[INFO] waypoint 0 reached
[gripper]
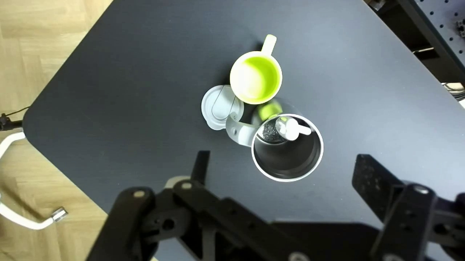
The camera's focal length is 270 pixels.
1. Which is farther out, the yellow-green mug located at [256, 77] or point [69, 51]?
point [69, 51]
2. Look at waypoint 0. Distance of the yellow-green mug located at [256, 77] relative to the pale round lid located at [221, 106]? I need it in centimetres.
8.9
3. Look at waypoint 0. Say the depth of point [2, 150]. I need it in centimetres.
130.3
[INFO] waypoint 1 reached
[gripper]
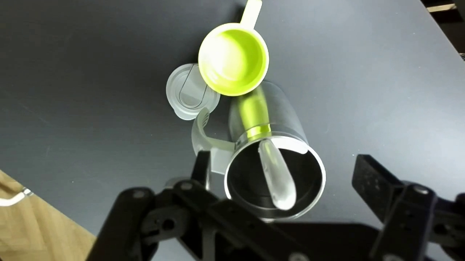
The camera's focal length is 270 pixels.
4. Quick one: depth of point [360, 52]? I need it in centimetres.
40.2
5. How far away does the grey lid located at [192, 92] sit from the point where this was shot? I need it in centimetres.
42.1
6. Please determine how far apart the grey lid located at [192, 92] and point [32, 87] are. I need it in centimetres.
26.4
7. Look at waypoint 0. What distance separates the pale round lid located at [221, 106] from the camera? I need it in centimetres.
53.5
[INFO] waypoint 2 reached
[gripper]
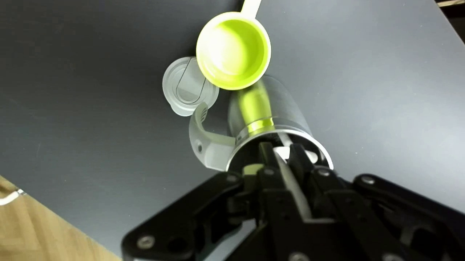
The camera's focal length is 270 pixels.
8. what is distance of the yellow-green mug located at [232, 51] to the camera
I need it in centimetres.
38.3
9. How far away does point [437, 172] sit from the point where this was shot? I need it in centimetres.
45.7
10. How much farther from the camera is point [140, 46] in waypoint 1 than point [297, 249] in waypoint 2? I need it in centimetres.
33.6
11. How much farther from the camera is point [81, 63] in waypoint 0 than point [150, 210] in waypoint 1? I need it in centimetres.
44.9
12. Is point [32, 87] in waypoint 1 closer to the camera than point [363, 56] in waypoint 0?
Yes.
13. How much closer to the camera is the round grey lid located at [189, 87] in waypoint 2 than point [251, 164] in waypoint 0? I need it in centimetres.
16.0
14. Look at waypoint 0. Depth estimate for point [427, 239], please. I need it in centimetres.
8.2
